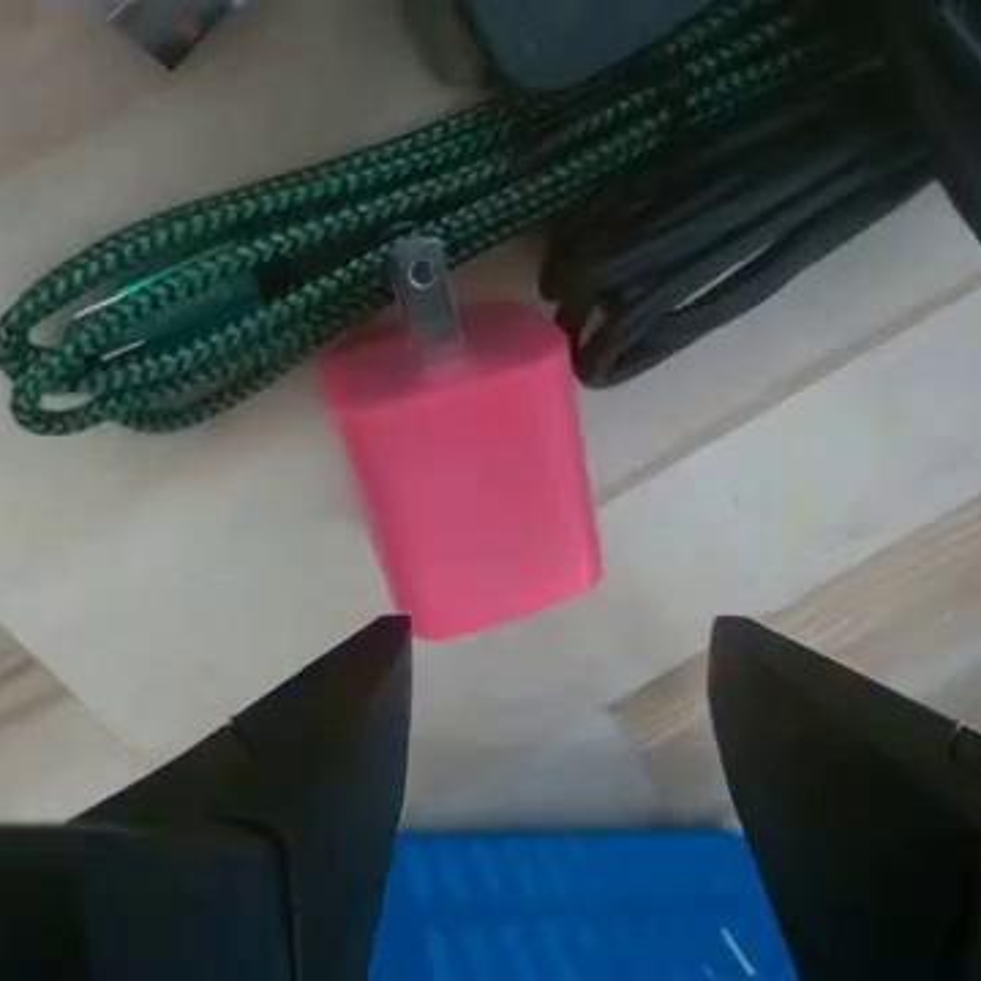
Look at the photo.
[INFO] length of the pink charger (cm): 5
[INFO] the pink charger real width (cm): 3
